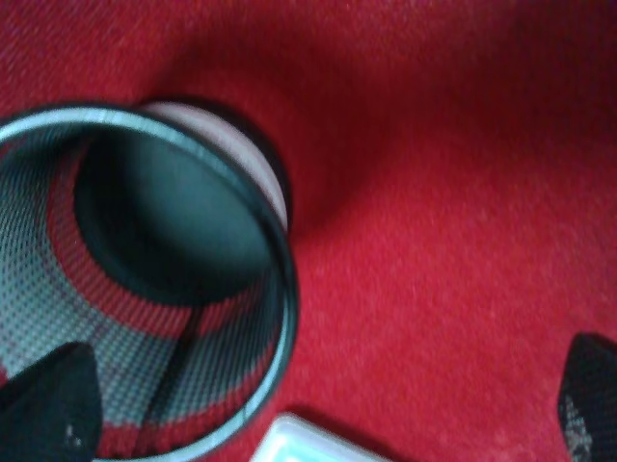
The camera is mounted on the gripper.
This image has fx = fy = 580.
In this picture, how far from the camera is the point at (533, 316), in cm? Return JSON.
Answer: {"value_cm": 24.0}
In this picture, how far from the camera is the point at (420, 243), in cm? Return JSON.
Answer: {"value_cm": 23.4}
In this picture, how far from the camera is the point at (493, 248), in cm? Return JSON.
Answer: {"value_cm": 23.4}
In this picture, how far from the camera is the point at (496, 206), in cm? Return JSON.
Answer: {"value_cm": 23.0}
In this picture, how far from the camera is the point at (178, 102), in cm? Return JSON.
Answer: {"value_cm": 22.2}
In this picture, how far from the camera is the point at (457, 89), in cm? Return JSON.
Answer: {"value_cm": 22.0}
